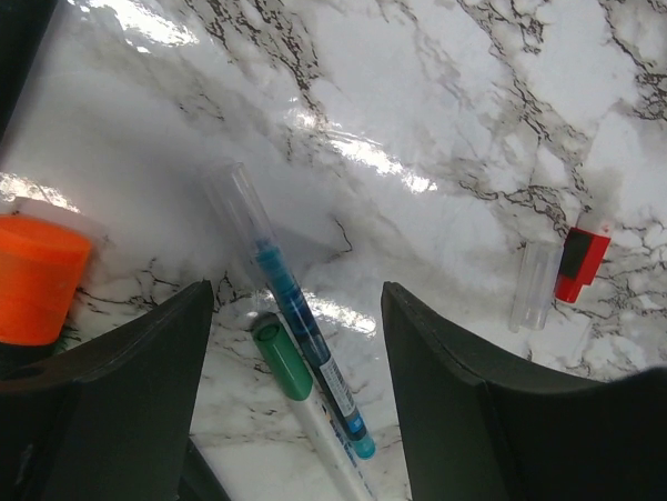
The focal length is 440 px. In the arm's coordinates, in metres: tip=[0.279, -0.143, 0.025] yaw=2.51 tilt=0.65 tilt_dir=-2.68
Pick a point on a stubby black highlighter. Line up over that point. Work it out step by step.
Stubby black highlighter: at (4, 3)
Going straight down, the gripper lands at: (292, 289)
Gap right in the picture: about -0.069 m
Gap up in the picture: about 0.084 m
Picture right, in the arm's axes = (cos(yaw), sin(yaw)) = (cos(2.51), sin(2.51)) = (-0.807, 0.590)
Picture up, in the arm's axes = (-sin(yaw), cos(yaw)) = (-0.590, -0.807)
Move = gap right * picture right + gap up * picture up = -0.069 * (-0.807, 0.590) + 0.084 * (-0.590, -0.807) = (0.006, -0.108) m
New position = tip + move = (0.279, -0.143) + (0.006, -0.108) = (0.285, -0.251) m
Distance to move = sqrt(0.006^2 + (-0.108)^2) = 0.108 m
Lined up already (within 0.02 m)? 0.108 >= 0.02, so no
